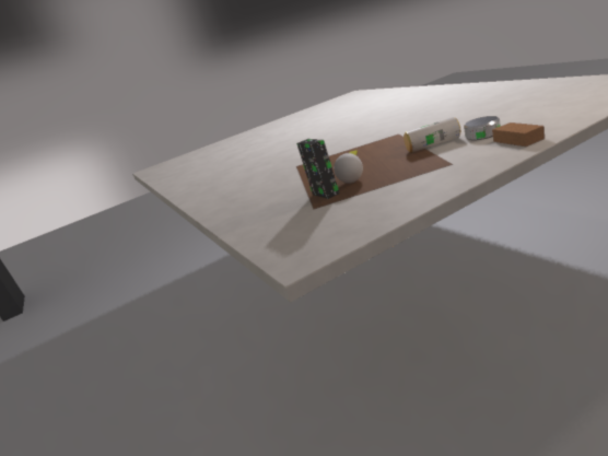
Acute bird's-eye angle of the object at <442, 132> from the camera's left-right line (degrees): 6
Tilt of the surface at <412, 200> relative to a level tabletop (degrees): 0
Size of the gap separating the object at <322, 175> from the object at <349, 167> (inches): 1
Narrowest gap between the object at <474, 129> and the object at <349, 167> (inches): 11
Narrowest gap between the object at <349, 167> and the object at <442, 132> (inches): 6
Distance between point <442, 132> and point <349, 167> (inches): 11
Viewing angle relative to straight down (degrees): 69
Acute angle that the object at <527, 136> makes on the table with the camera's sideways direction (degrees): 71
